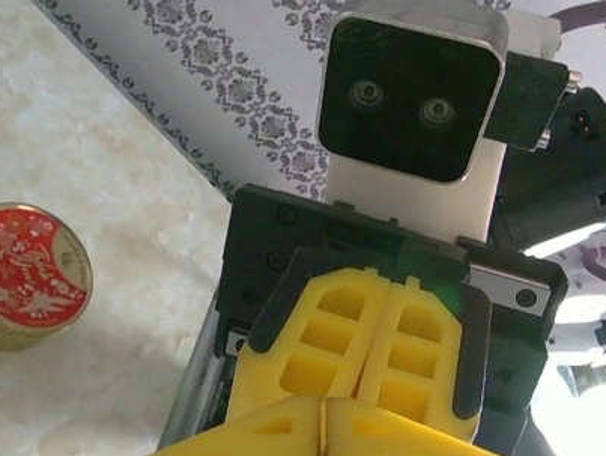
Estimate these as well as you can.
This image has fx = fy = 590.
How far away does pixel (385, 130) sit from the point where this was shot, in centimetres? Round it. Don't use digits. Sixteen centimetres
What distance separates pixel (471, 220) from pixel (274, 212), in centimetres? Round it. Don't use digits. Six centimetres
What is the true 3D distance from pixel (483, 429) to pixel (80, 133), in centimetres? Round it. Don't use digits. Forty-nine centimetres
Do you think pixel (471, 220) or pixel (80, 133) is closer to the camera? Pixel (471, 220)
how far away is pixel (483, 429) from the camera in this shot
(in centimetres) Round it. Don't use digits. Eighteen centimetres
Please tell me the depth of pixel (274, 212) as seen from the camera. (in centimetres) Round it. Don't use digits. Seventeen centimetres
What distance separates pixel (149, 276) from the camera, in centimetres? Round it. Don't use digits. Fifty-five centimetres
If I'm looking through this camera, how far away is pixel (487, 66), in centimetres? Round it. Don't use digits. Fourteen centimetres
